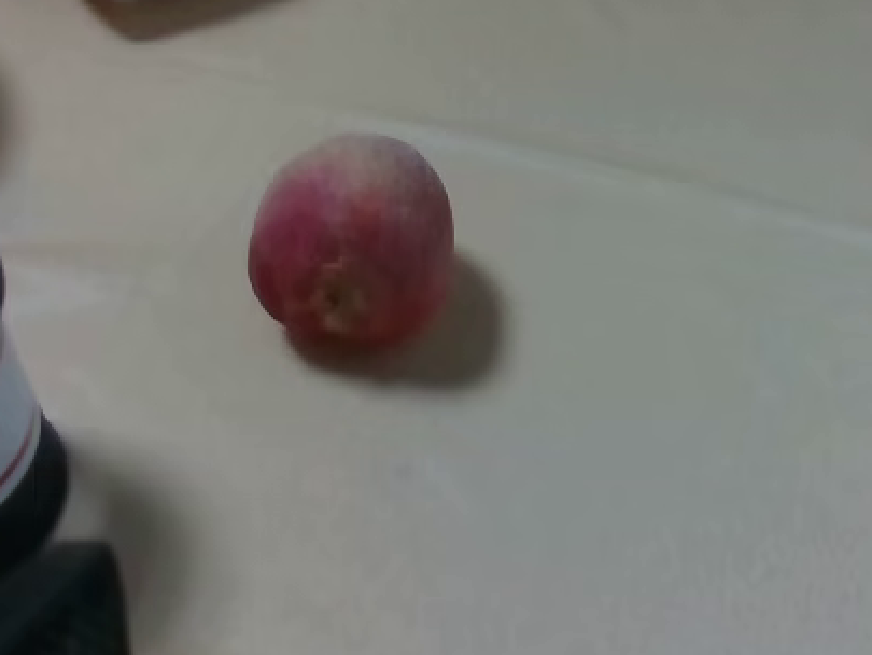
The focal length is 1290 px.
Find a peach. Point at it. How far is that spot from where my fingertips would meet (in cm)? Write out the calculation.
Where the fingertips would meet: at (629, 627), depth ≈ 12.0 cm
Peach: at (352, 242), depth ≈ 41.5 cm
Forward = object depth - fingertip depth = 41.5 - 12.0 = 29.5 cm
Right of the fingertips ≈ -7.7 cm
Down from the fingertips ≈ -4.7 cm
Straight-line distance = √(forward² + right² + down²) = √(29.5² + (-7.7)² + (-4.7)²) = 30.8 cm
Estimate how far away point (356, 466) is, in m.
0.426
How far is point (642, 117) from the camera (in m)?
0.549
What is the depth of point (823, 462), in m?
0.440
